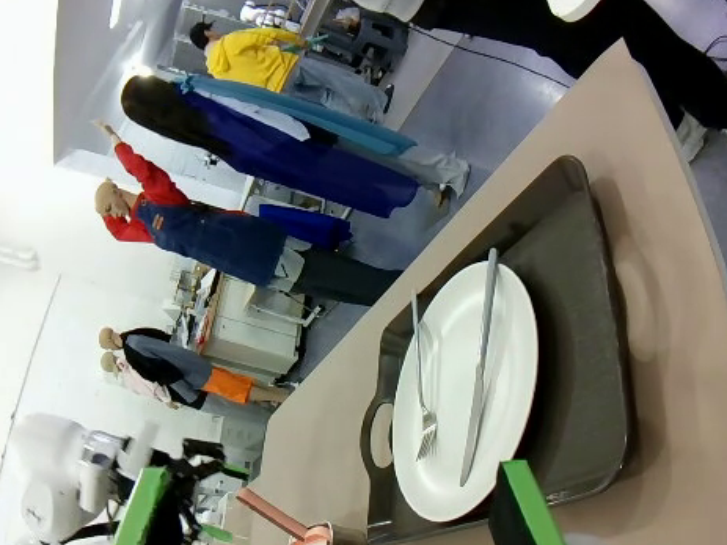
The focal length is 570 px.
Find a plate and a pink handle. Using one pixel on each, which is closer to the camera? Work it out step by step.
Plate: at (434, 493), depth ≈ 54.0 cm
Pink handle: at (277, 517), depth ≈ 72.0 cm
Depths: 54.0 < 72.0
Answer: plate
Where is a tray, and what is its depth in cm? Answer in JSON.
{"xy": [550, 237], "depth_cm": 49.7}
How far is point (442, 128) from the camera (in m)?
3.07
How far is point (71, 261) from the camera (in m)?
5.56
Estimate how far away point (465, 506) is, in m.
0.48
